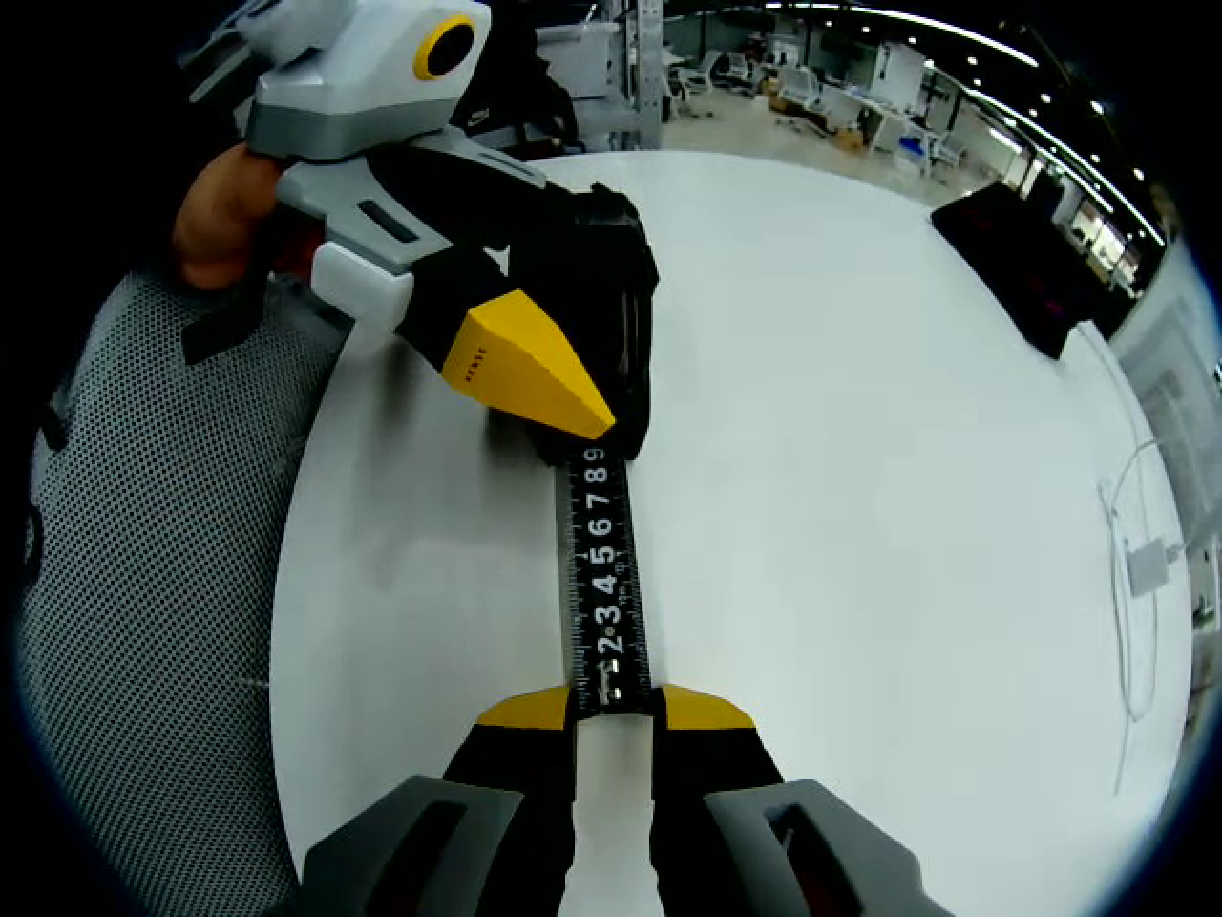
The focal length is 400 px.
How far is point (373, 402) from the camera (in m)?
0.188
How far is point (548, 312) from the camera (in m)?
0.119
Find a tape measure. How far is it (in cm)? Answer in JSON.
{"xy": [600, 581], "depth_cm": 12.0}
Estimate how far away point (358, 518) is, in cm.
15.8
